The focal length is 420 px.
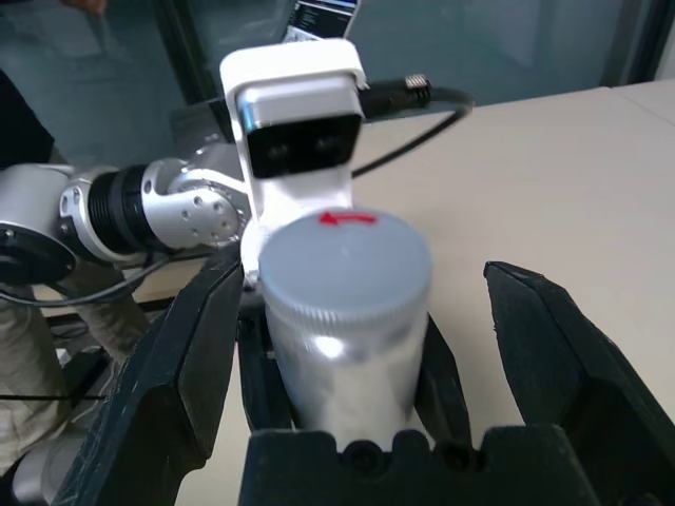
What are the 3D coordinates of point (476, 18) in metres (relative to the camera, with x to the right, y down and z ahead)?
(0.364, -0.577, 0.999)

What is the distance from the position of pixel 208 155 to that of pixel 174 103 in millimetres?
870

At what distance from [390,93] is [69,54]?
1.075 m

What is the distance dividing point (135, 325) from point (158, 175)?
3.025ft

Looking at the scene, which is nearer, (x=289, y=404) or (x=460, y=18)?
(x=289, y=404)

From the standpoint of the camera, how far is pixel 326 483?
0.057m

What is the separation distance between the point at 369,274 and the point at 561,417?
0.054 m

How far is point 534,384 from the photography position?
0.093 metres

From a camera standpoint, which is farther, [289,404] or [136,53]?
[136,53]

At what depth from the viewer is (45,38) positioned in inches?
36.57

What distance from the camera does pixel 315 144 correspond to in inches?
6.17

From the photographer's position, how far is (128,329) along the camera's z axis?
1037 millimetres

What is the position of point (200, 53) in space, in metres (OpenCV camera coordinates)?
(-0.286, -0.454, 0.930)

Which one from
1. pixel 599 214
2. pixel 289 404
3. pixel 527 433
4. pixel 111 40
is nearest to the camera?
pixel 527 433

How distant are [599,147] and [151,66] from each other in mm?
927

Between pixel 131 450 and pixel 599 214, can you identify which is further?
pixel 599 214

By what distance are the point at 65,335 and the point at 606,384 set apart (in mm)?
1501

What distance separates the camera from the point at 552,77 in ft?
3.722

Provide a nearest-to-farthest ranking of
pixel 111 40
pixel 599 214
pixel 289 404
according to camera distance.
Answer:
pixel 289 404, pixel 599 214, pixel 111 40

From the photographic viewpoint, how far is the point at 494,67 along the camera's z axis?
42.92 inches

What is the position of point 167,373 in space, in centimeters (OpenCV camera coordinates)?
(-2.9, 2.1, 7.4)

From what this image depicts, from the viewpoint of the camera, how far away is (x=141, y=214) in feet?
0.845

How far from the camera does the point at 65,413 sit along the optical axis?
73.7cm
